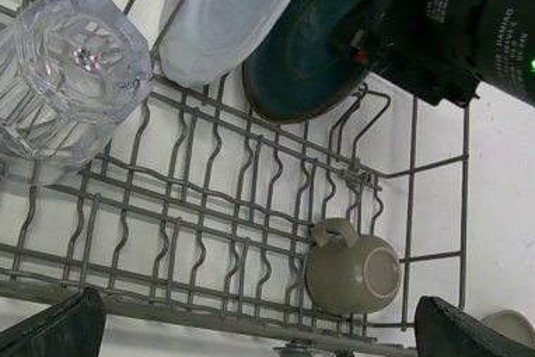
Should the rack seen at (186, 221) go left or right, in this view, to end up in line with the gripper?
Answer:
right
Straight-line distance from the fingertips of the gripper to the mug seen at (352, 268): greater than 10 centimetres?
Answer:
Yes
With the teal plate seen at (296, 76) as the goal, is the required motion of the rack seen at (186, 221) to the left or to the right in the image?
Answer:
right
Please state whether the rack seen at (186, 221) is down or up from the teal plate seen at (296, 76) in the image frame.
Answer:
down
